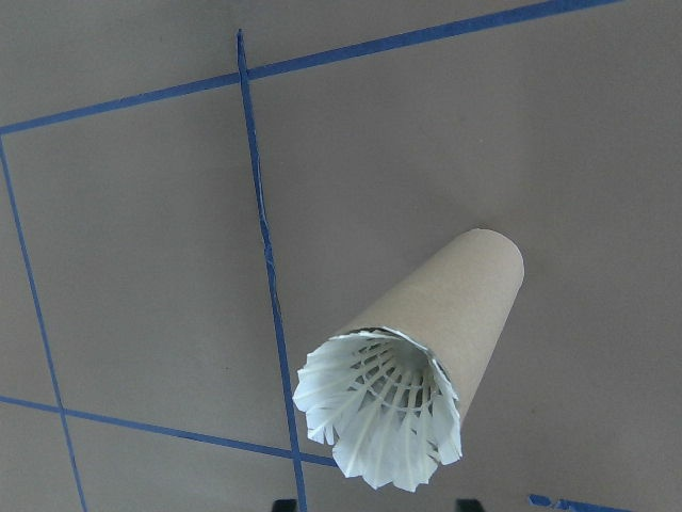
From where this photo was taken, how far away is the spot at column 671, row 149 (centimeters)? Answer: roughly 32.7 cm
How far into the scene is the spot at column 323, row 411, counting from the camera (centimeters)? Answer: roughly 25.2 cm
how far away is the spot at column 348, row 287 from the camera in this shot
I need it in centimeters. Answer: roughly 45.0 cm
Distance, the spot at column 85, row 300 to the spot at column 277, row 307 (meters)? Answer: roughly 0.268 m
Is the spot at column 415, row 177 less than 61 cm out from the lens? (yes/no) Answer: yes
